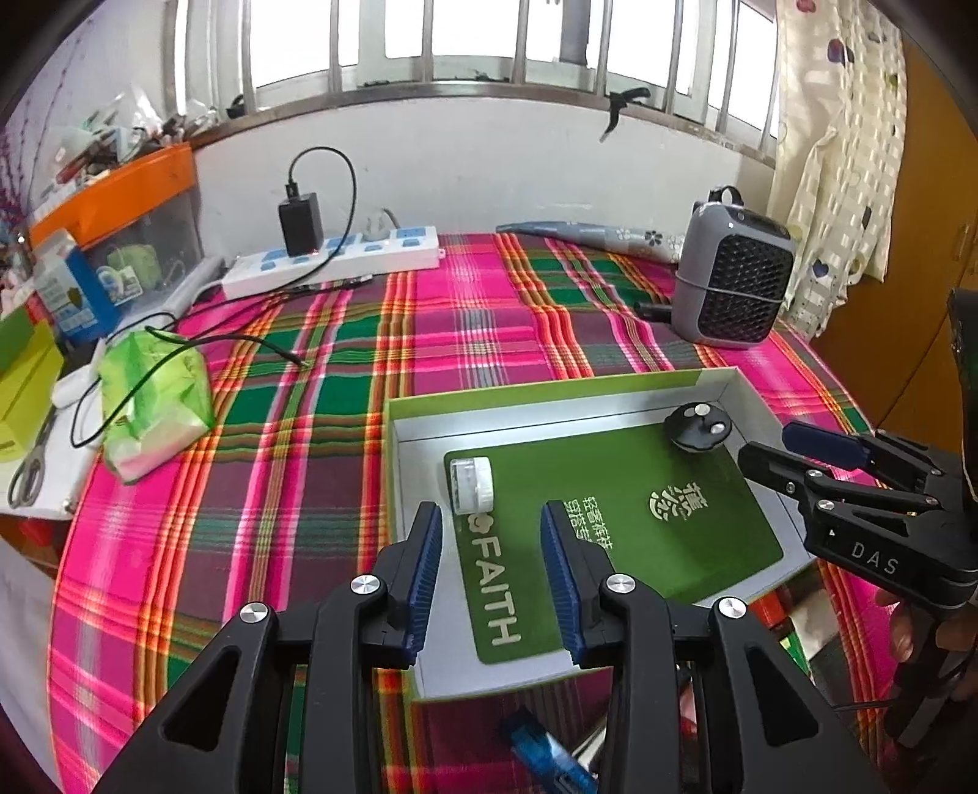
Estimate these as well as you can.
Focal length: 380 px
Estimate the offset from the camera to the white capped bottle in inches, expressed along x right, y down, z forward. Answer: (-0.3, 1.2, 6.7)
